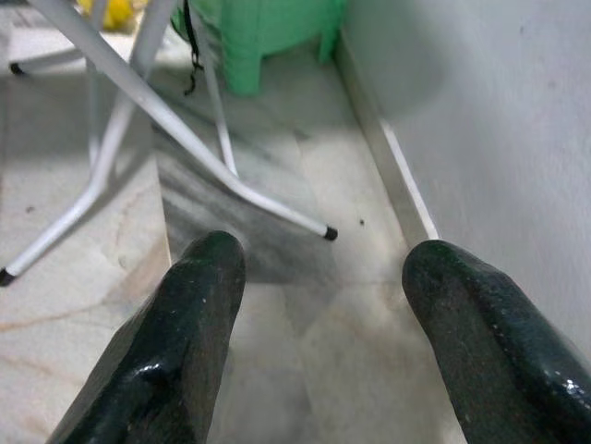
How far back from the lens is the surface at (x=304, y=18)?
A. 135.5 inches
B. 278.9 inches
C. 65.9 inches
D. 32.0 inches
D
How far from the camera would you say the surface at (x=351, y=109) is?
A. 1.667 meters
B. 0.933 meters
B
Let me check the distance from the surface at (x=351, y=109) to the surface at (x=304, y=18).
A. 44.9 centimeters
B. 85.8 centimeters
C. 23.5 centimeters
C
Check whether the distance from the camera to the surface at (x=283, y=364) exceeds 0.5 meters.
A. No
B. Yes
B
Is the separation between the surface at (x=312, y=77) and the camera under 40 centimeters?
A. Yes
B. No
B
